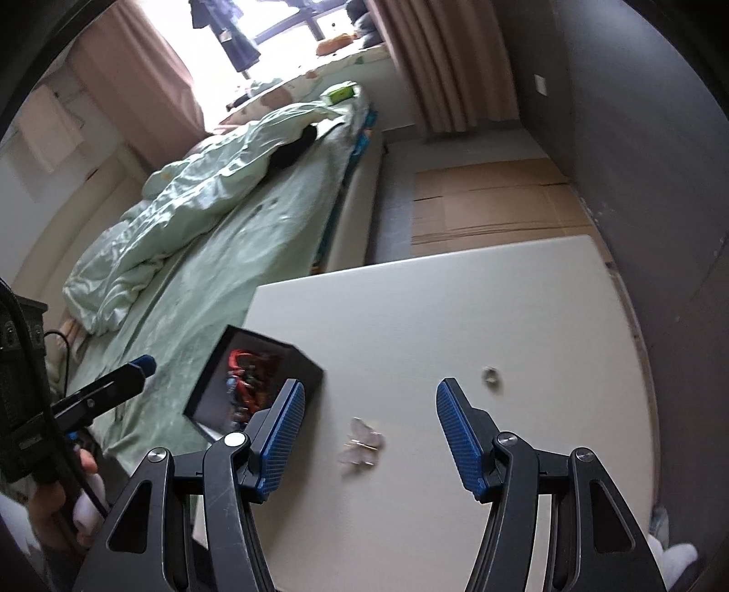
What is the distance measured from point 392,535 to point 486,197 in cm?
108.4

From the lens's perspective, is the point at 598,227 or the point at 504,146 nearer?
the point at 598,227

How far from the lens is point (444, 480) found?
0.175 m

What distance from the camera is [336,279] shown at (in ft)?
1.086

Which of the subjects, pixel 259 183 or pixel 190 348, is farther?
pixel 259 183

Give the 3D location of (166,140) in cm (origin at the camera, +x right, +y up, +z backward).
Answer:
(-146.4, 125.4, -134.4)

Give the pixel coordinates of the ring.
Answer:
[491,376]

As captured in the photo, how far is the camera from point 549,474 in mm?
61

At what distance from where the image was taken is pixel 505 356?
20.8 cm

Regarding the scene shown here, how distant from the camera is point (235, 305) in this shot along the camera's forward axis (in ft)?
1.283

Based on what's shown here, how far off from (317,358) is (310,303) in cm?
7.4

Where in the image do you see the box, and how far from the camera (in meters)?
[310,364], 0.245 meters

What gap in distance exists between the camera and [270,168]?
64.7 cm

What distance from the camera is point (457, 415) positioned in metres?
0.090

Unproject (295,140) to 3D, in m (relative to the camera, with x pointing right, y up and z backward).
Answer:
(-0.198, 0.470, -0.639)

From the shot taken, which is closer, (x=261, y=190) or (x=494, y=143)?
(x=261, y=190)

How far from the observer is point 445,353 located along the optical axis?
23.2 centimetres

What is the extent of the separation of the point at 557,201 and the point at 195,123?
6.562ft

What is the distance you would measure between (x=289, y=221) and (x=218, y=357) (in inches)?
12.74
